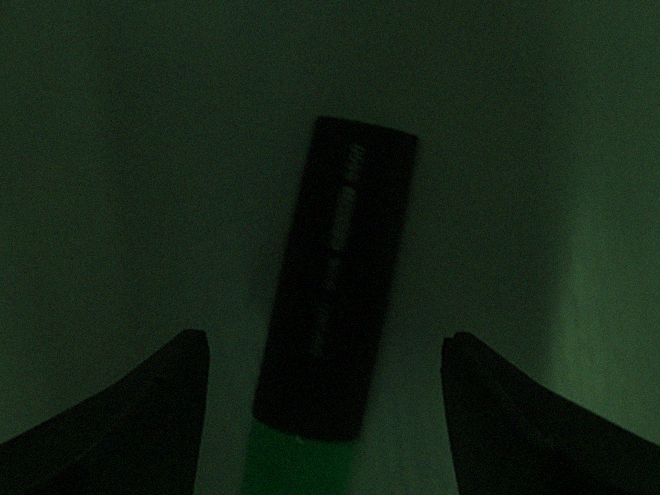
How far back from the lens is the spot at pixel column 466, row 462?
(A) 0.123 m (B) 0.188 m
(A)

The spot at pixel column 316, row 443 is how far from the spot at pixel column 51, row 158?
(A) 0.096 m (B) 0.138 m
(A)

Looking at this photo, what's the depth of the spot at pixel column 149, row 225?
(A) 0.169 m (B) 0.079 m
(A)

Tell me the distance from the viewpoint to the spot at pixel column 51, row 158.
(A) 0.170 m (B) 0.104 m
(A)

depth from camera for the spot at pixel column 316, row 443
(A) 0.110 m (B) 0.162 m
(B)

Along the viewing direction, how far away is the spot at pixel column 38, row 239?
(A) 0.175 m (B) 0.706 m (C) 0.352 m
(A)

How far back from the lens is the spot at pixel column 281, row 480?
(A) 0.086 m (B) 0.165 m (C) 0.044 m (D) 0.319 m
(B)

